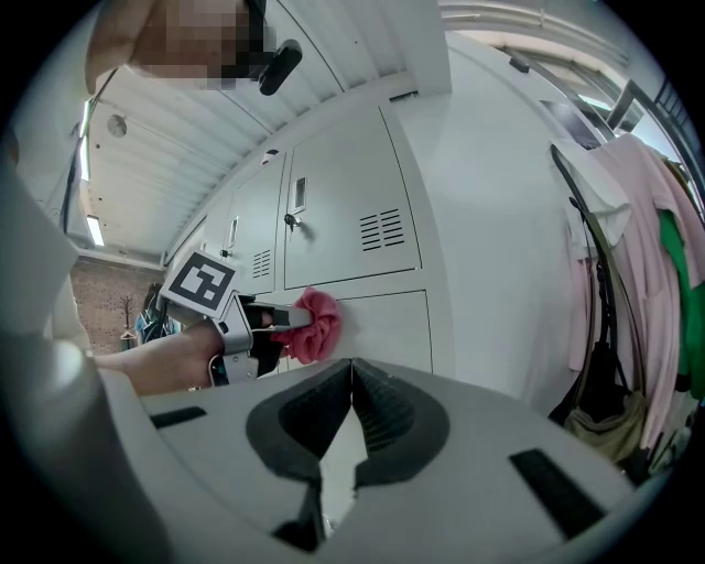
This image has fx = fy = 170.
Distance from point x=263, y=204 to point x=448, y=143 (meters)? Roughly is fine. Return JSON. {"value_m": 0.92}
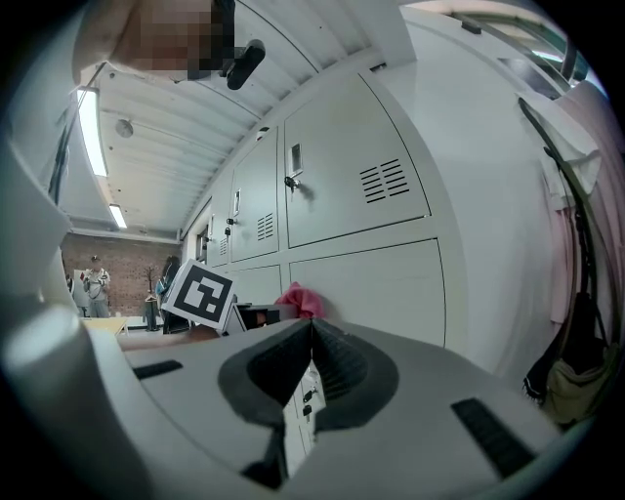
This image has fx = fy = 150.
Distance from point x=261, y=123 to point x=385, y=118 (meters)? Roughly is fine. Return JSON. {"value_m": 1.60}
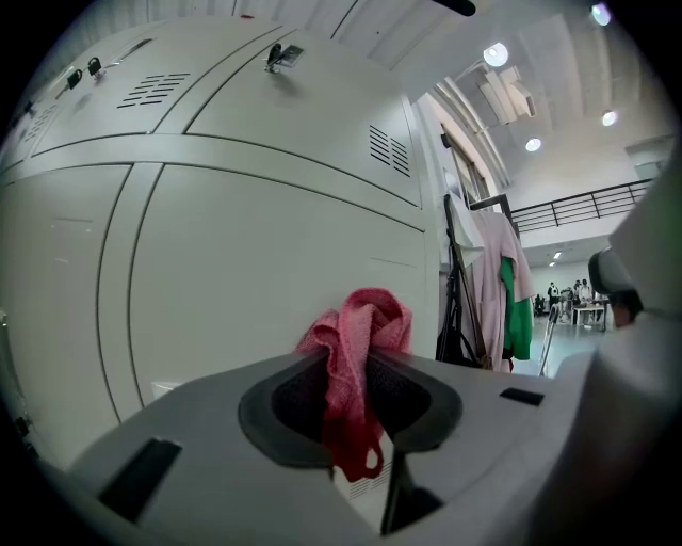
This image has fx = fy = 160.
Distance from point x=277, y=259 to point x=482, y=257 (meters)? Roughly is fine. Return JSON. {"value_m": 0.90}
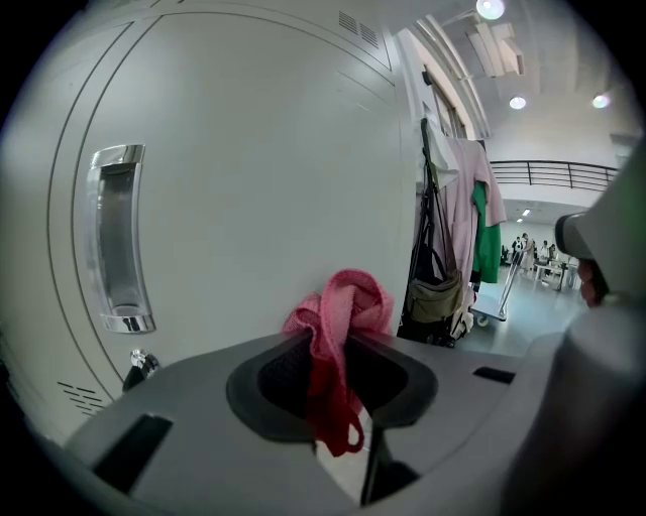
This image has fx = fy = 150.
Distance from point x=352, y=258 to point x=449, y=141 (meters)? Roughly is fine. Return JSON. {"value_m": 0.98}
